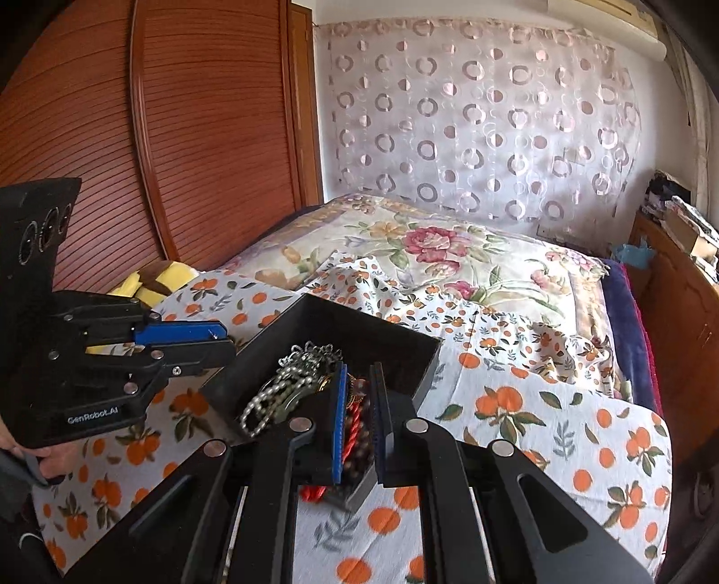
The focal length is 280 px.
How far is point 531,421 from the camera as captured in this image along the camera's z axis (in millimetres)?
184

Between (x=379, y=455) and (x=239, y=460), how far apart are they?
0.042 m

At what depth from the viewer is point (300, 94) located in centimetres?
162.2

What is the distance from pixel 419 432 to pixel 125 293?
0.642 m

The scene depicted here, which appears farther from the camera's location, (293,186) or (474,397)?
(293,186)

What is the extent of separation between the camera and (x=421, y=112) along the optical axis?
155.0 centimetres

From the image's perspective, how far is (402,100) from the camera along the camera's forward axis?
1545 millimetres

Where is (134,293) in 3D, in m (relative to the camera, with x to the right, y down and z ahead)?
(-0.500, -0.022, 0.468)

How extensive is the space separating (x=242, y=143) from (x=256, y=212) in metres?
0.312

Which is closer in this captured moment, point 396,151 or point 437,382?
point 437,382

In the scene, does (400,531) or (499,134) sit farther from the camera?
(499,134)

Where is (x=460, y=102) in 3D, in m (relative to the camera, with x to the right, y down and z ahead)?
(0.674, -1.323, 1.383)

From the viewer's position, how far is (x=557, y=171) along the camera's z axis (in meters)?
1.315

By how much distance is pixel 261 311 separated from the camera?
32.1 centimetres

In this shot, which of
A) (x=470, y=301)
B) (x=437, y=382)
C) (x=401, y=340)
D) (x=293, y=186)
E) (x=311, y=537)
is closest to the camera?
(x=311, y=537)

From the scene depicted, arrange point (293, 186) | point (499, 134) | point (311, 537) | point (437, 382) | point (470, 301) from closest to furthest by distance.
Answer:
point (311, 537) → point (437, 382) → point (470, 301) → point (293, 186) → point (499, 134)

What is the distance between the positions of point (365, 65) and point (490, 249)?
1.671 meters

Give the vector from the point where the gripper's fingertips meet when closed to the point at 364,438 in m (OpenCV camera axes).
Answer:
(0.003, 0.055, 0.042)

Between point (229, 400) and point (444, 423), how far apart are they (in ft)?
0.556

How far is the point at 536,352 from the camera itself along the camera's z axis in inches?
22.20

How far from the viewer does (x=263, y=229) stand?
1.150 meters

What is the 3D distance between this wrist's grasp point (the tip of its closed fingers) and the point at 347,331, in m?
0.108

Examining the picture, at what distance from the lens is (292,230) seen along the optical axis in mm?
1037

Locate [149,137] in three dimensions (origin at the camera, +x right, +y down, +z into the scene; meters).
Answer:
(-0.634, -0.502, 0.543)

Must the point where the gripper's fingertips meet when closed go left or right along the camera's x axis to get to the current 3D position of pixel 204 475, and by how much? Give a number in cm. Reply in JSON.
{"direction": "left", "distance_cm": 4.2}

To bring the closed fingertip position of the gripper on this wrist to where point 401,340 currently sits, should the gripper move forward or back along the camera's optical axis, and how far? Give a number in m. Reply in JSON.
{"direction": "forward", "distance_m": 0.078}

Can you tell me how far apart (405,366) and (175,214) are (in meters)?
0.901
